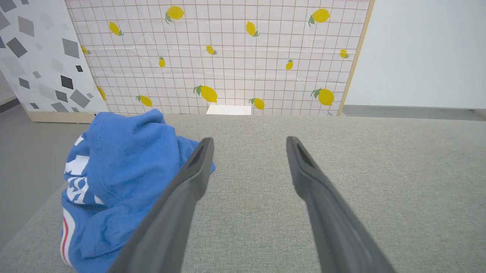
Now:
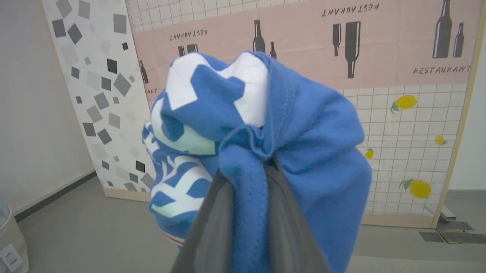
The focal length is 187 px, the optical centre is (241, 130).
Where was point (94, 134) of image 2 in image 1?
[2, 45]
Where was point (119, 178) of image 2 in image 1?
[44, 98]
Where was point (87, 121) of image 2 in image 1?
out of view
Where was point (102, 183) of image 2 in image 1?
[25, 106]
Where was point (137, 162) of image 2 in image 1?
[63, 77]
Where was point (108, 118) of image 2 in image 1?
[17, 23]
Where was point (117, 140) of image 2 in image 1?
[34, 51]
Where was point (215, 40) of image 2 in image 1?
out of view
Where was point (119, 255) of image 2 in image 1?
[56, 166]
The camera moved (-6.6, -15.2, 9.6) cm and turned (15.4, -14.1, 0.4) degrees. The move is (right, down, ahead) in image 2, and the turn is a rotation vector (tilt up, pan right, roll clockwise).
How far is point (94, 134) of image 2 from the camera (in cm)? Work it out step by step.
In image 1: (2, 45)
Lens distortion: too large to triangulate
Depth by eye ~ 97.7 cm
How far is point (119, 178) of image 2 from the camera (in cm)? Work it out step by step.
In image 1: (44, 98)
Lens distortion: too large to triangulate
Depth by eye ~ 104.9 cm
